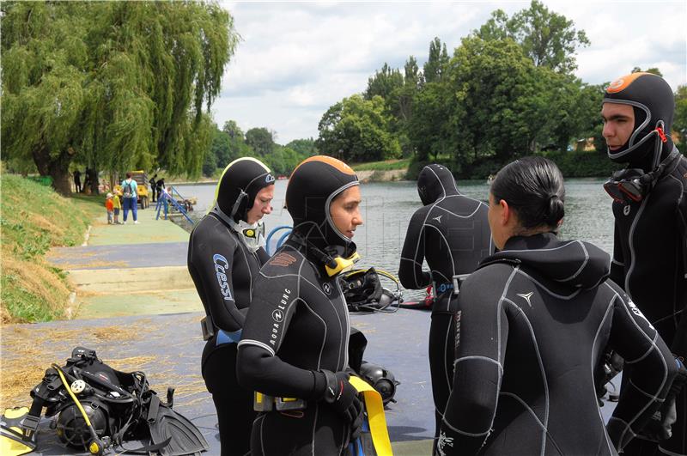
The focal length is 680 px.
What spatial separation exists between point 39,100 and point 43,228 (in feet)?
44.1

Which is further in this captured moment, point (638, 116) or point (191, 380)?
point (191, 380)

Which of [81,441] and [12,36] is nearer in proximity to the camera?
[81,441]

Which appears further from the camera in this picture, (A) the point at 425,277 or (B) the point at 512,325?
(A) the point at 425,277

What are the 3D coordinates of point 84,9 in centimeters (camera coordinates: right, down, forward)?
(-1326, -1117, 3500)

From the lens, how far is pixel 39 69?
3169 centimetres

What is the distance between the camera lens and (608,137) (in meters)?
3.38

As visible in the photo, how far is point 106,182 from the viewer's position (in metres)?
52.3

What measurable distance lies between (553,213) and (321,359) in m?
1.03

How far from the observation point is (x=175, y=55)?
34.2 metres

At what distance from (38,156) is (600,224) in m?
27.1

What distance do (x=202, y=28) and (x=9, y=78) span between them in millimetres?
9303

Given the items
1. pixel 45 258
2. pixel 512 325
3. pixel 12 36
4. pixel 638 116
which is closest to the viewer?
pixel 512 325

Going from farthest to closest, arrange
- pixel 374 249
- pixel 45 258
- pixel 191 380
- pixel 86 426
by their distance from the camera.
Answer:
pixel 374 249 > pixel 45 258 > pixel 191 380 > pixel 86 426

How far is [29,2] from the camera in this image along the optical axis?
32906 mm

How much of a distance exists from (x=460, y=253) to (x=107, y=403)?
8.67 feet

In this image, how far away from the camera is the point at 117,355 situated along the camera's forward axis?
24.1ft

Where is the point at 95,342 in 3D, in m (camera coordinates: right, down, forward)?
(-2.89, 1.33, 7.98)

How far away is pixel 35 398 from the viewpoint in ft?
15.2

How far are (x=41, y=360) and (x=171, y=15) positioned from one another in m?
30.0

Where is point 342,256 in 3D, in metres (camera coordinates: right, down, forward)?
(-0.01, 0.11, 2.71)

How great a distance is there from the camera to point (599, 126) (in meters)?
70.6

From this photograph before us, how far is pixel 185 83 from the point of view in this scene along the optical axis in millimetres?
34250
